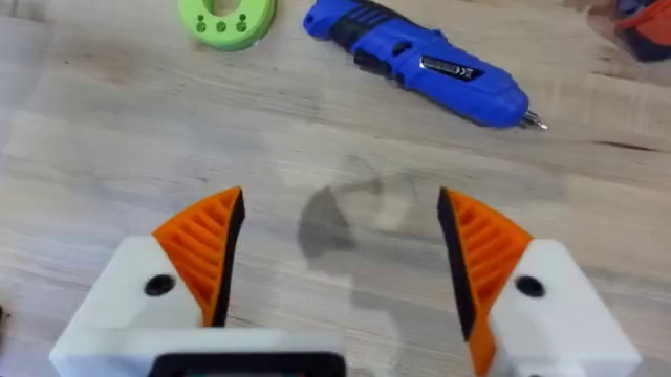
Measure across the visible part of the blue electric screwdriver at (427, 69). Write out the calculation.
True span ≈ 5.0 cm
Edge pixels: (417, 91), (443, 36)
Span in the image = √((443 - 417)² + (91 - 36)²) = 61 px
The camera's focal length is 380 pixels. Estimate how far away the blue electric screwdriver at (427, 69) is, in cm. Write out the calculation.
Depth = focal length × true span / span in the image = 380 × 5.0 / 61 = 31.1 cm
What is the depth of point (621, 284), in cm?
34.1
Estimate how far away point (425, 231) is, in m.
0.355
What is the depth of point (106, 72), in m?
0.382
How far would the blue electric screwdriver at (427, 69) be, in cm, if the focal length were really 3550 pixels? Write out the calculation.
Depth = focal length × true span / span in the image = 3550 × 5.0 / 61 = 291.0 cm
